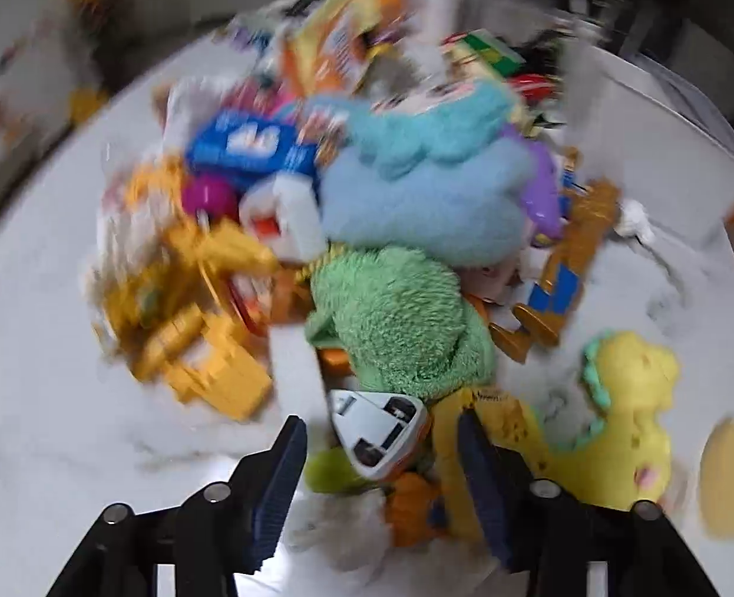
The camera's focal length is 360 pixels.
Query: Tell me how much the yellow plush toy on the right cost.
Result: I can't tell what the yellow plush toy cost from a photo.
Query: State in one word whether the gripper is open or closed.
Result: Open
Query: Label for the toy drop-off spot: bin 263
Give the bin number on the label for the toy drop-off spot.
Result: The toy drop-off spot is bin 263.
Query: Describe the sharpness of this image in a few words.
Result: Blurry, especially toward the edges
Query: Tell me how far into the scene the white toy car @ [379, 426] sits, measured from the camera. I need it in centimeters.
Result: Somewhere near 12 centimeters.
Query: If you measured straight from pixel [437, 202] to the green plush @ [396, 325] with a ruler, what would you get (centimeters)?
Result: I'd say 4 centimeters.
